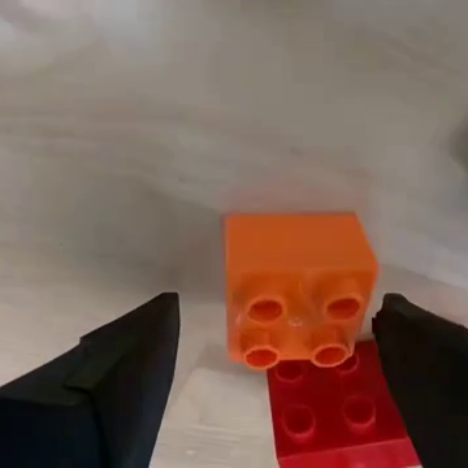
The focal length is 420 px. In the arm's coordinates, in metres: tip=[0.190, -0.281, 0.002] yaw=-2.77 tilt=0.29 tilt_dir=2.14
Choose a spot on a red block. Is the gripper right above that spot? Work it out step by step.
Red block: at (337, 420)
Spot straight below the gripper: (281, 309)
Gap right in the picture ≈ 0.014 m
Gap up in the picture ≈ -0.025 m
Picture right, in the arm's axes = (cos(yaw), sin(yaw)) = (cos(-2.77), sin(-2.77)) = (-0.932, -0.363)
Picture up, in the arm's axes = (-sin(yaw), cos(yaw)) = (0.363, -0.932)
Move = gap right × picture right + gap up × picture up = 0.014 × (-0.932, -0.363) + (-0.025) × (0.363, -0.932) = (-0.022, 0.018) m
New position = tip + move = (0.190, -0.281) + (-0.022, 0.018) = (0.168, -0.263) m
Distance to move = √((-0.022)² + 0.018²) = 0.028 m
Lined up (within 0.02 m)? 0.028 ≥ 0.02, so no
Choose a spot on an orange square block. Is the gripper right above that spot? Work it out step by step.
Orange square block: at (302, 268)
Spot straight below the gripper: (281, 309)
Gap right in the picture ≈ 0.002 m
Gap up in the picture ≈ 0.024 m
Picture right, in the arm's axes = (cos(yaw), sin(yaw)) = (cos(-2.77), sin(-2.77)) = (-0.932, -0.363)
Picture up, in the arm's axes = (-sin(yaw), cos(yaw)) = (0.363, -0.932)
Move = gap right × picture right + gap up × picture up = 0.002 × (-0.932, -0.363) + 0.024 × (0.363, -0.932) = (0.007, -0.023) m
New position = tip + move = (0.190, -0.281) + (0.007, -0.023) = (0.197, -0.304) m
Distance to move = √(0.007² + (-0.023)²) = 0.024 m
Lined up (within 0.02 m)? 0.024 ≥ 0.02, so no
